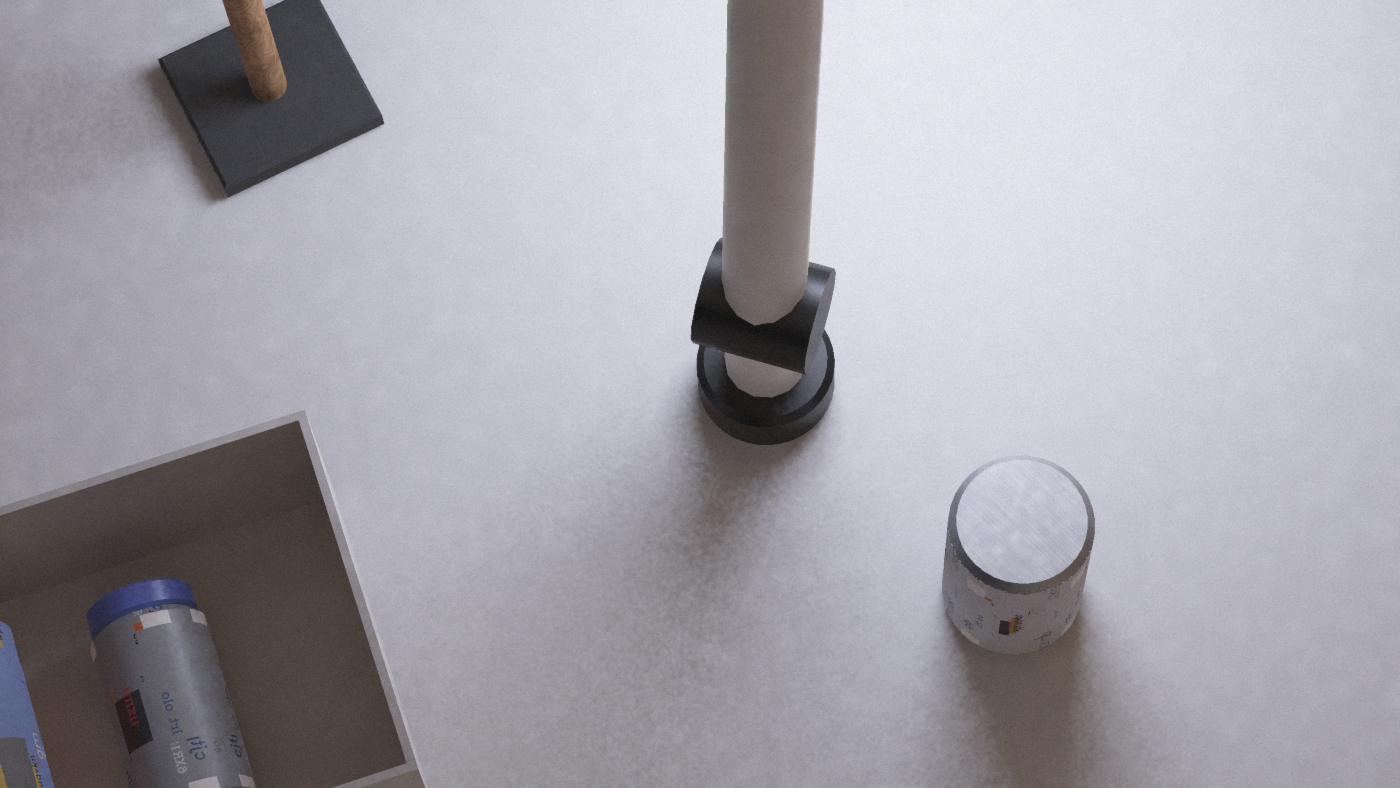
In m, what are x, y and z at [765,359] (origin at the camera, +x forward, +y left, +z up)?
(1.888, -0.034, 0.018)

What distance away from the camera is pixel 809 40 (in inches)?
65.07

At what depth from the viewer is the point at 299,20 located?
2074 mm

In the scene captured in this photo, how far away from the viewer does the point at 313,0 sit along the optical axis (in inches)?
81.82

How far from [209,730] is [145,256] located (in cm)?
30.2

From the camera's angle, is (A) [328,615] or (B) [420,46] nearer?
(A) [328,615]

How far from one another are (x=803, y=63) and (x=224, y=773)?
0.492 metres

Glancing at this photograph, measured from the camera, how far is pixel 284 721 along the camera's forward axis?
1936 mm

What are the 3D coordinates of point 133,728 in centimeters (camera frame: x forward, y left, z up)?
(187.8, 28.9, -17.1)

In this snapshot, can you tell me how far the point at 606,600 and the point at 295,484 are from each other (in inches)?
6.93

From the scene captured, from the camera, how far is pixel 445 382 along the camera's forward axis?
2.007 metres

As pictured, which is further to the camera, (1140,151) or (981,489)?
(1140,151)

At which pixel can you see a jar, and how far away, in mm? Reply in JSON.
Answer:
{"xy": [166, 689], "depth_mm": 1879}

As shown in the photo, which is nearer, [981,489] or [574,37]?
[981,489]

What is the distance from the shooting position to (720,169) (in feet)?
6.720

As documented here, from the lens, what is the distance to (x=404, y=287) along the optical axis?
202.8cm

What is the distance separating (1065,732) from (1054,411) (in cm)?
18.0

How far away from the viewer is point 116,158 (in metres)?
2.062
